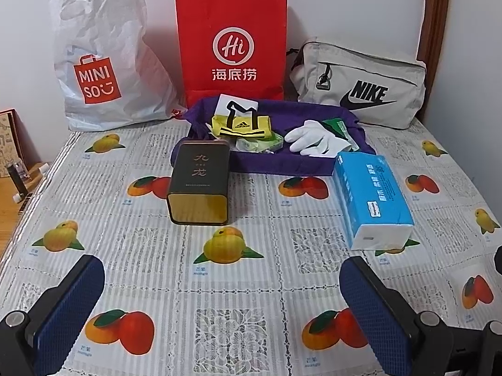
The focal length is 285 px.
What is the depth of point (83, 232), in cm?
38.2
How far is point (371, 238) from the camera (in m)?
0.334
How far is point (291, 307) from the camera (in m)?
0.296
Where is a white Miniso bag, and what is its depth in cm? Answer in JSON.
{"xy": [101, 59], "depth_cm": 46.1}
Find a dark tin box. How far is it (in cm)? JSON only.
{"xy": [200, 181], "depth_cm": 37.2}
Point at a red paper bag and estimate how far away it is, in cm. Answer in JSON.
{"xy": [233, 45], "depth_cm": 54.6}
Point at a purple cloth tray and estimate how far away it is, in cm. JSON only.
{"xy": [319, 161], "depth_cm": 45.4}
